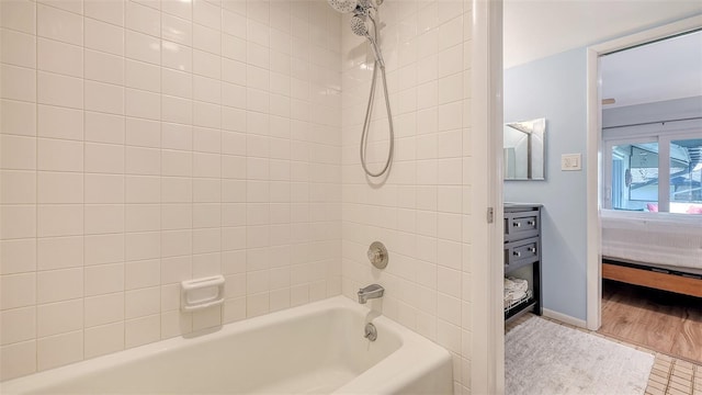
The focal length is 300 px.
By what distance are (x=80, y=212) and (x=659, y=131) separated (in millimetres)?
6637

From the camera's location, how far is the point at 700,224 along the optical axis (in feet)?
8.69

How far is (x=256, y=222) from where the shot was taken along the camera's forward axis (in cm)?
143

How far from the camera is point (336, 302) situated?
1.64 metres

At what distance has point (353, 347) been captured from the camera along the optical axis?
4.96ft

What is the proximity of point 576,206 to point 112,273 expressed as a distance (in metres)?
2.93

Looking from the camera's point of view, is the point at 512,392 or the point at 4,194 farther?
the point at 512,392

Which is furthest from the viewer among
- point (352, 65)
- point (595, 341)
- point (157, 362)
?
point (595, 341)

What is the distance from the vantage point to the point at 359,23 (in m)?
1.34

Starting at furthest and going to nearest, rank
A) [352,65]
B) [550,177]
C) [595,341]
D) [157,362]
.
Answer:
[550,177], [595,341], [352,65], [157,362]

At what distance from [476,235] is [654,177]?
5616 millimetres

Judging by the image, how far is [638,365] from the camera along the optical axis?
5.86ft

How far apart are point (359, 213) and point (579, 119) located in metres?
2.00

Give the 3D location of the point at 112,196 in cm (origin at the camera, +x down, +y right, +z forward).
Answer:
(0, -88, 111)

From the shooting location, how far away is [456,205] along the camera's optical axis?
1156 millimetres

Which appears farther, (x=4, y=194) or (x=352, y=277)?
(x=352, y=277)

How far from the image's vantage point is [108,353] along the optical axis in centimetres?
112

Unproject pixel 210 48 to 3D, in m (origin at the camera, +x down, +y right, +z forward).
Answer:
(-0.64, -0.61, 1.29)

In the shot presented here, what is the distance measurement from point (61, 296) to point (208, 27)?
1.17m

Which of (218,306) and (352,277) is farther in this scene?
(352,277)

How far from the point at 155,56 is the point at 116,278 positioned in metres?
0.87

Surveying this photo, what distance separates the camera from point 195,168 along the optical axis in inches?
50.1

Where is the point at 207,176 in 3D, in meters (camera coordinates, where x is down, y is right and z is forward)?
(-0.09, -0.62, 1.30)
